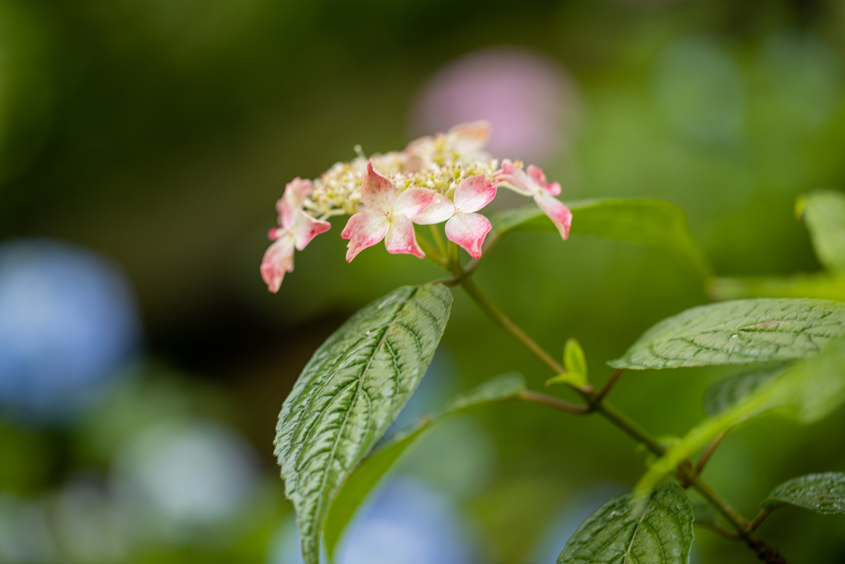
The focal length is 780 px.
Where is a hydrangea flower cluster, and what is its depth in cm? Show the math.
Pixel: (406, 198)
Edges: (271, 231), (542, 172)
Span in pixels = √((542 - 271)² + (231 - 172)²) = 277 px
Actual span ≈ 6.8 cm
Depth = focal length × actual span / span in pixels = 780 × 6.8 / 277 = 19.1 cm
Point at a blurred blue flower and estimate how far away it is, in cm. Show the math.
Pixel: (184, 480)
Edges: (118, 493), (257, 462)
Span in pixels = √((257 - 118)² + (493 - 462)²) = 142 px
Actual span ≈ 9.3 cm
Depth = focal length × actual span / span in pixels = 780 × 9.3 / 142 = 51.1 cm
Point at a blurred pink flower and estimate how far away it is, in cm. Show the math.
Pixel: (501, 101)
Edges: (422, 92), (573, 111)
Span in pixels = √((573 - 422)² + (111 - 92)²) = 152 px
Actual span ≈ 11.4 cm
Depth = focal length × actual span / span in pixels = 780 × 11.4 / 152 = 58.5 cm
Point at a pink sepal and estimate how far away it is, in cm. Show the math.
Pixel: (277, 262)
Edges: (268, 289), (287, 234)
Span in pixels = √((287 - 268)² + (289 - 234)²) = 58 px
Actual span ≈ 1.5 cm
Depth = focal length × actual span / span in pixels = 780 × 1.5 / 58 = 20.2 cm
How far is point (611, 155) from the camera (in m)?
0.517
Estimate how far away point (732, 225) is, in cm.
43.7
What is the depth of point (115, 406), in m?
0.577
